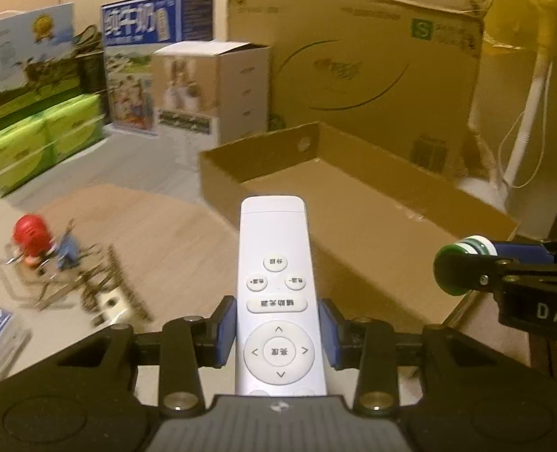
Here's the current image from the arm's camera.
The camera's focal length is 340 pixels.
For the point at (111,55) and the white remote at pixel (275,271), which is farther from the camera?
The point at (111,55)
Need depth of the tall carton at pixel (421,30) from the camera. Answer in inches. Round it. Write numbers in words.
Fourteen inches
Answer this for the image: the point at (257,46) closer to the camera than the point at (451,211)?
No
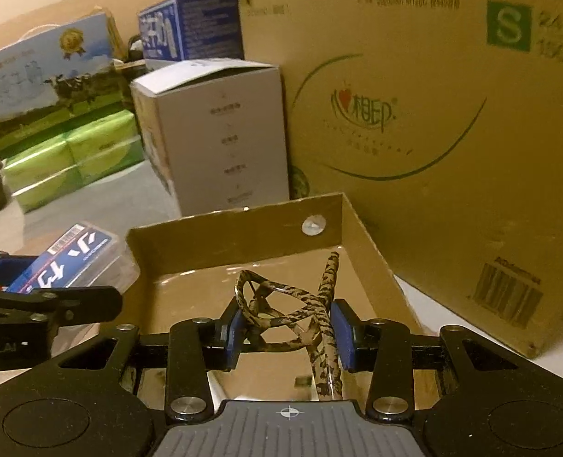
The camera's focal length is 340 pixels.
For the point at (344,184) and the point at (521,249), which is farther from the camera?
The point at (344,184)
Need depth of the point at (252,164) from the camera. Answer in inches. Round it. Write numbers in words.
Fourteen inches
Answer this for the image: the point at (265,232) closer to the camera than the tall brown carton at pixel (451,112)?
No
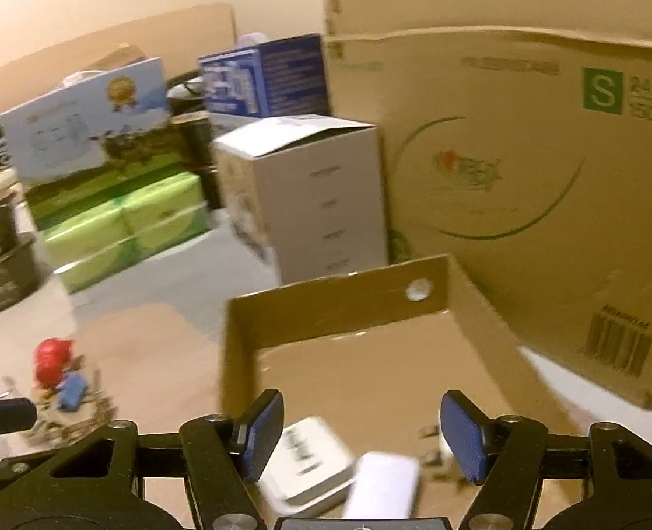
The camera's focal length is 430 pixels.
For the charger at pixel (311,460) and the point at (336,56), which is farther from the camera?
The point at (336,56)
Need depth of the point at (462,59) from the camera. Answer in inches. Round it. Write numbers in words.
Twelve inches
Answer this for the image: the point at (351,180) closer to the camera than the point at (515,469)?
No
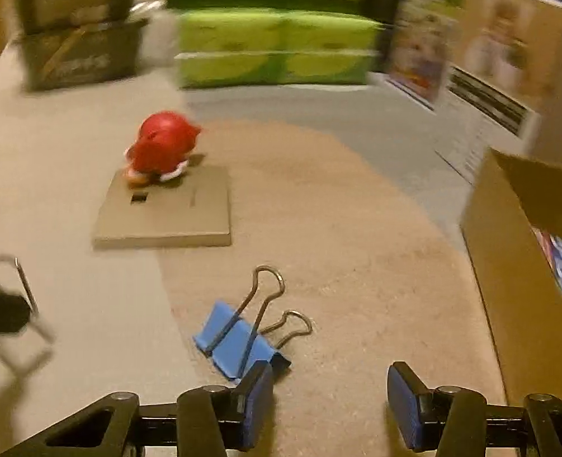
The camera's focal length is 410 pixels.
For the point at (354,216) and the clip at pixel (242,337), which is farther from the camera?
The point at (354,216)
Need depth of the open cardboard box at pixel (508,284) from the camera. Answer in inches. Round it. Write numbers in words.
Seven inches
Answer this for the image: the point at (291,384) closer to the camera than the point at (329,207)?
Yes
